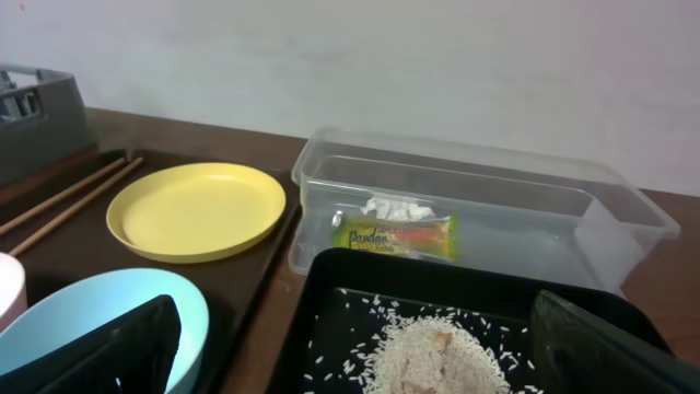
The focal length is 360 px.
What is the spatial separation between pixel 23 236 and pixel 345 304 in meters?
0.32

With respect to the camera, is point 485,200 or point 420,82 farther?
point 420,82

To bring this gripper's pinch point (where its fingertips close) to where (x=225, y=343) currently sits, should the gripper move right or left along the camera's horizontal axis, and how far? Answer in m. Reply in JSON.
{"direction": "left", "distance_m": 0.090}

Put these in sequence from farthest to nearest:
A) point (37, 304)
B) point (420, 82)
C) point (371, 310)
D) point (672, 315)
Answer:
point (420, 82), point (672, 315), point (371, 310), point (37, 304)

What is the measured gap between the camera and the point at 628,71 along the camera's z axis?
19.12 inches

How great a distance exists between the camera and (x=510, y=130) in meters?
0.56

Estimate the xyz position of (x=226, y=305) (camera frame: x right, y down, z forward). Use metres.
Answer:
(-0.100, 0.092, 0.295)

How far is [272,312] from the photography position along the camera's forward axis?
297 mm

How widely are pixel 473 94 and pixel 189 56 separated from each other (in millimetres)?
465

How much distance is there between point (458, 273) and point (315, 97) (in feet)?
1.29

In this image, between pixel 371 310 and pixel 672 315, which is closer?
pixel 371 310

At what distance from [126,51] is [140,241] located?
0.43 meters

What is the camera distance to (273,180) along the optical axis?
44.1 centimetres

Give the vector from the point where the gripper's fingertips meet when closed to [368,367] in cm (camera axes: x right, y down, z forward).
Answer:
(1.6, 9.0, 16.2)

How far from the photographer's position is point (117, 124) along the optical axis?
61.5 centimetres

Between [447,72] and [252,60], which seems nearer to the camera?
[447,72]

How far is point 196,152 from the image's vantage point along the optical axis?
54.2 centimetres

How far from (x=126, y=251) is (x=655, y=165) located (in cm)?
72.4

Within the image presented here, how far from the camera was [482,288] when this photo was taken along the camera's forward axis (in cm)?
29.7

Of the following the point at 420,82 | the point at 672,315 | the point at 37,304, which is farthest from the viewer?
the point at 420,82

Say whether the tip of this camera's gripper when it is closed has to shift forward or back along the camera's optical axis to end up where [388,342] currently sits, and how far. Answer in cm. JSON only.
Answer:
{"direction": "forward", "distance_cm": 18.1}

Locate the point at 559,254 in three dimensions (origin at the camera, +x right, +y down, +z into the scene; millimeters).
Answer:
(229, 64, 379)

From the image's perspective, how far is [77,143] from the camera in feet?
1.72

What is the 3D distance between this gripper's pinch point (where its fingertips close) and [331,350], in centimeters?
19.2

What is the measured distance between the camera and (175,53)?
592 millimetres

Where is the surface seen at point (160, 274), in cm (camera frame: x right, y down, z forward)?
(-13.7, 5.8, 25.9)

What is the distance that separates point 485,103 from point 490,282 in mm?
339
